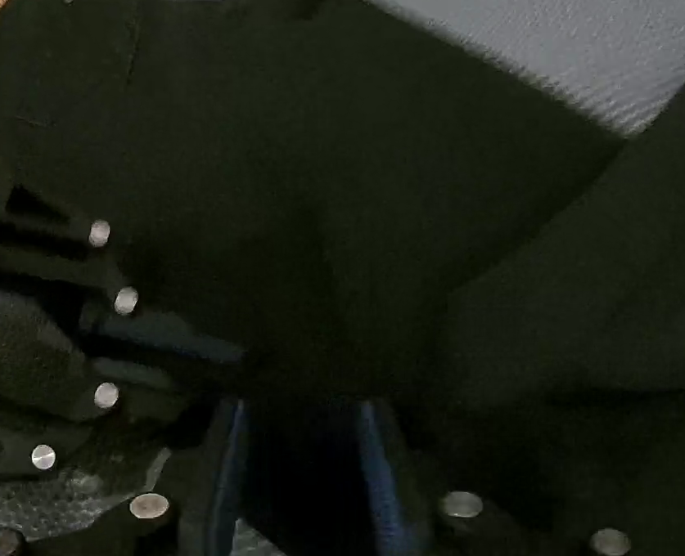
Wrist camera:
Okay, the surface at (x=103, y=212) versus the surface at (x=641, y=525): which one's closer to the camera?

The surface at (x=641, y=525)

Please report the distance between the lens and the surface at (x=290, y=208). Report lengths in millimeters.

Approx. 189 mm

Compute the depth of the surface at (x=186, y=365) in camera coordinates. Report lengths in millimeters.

Approx. 149 mm

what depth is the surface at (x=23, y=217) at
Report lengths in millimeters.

Approx. 137 mm

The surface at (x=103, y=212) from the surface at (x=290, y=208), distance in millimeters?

Approx. 94 mm

